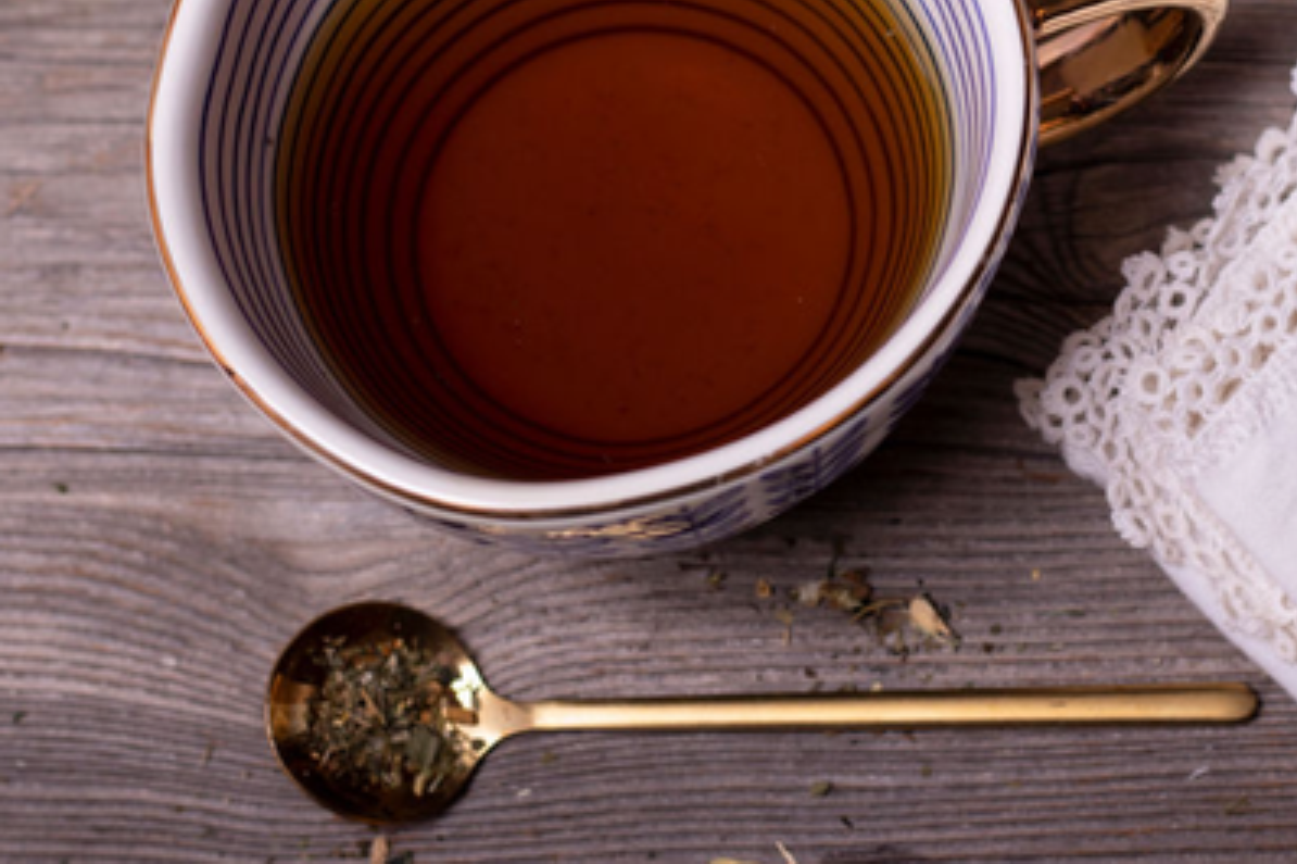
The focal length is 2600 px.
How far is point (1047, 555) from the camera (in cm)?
39.2
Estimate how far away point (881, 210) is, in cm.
35.9
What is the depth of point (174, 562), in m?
0.395
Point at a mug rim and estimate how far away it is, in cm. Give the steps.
Location: (607, 487)
Endpoints: (145, 187), (1031, 115)
Size in pixels = √((1031 − 145)² + (187 − 115)²) = 889 px
Physical size ≈ 10.5 cm
Depth = focal length × physical size ÷ size in pixels = 2600 × 10.5 ÷ 889 = 30.7 cm
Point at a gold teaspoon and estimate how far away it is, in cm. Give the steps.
Location: (441, 709)
Endpoints: (265, 718), (1253, 709)
Size in pixels = √((1253 − 265)² + (718 − 709)²) = 988 px
Physical size ≈ 14.7 cm
Depth = focal length × physical size ÷ size in pixels = 2600 × 14.7 ÷ 988 = 38.7 cm
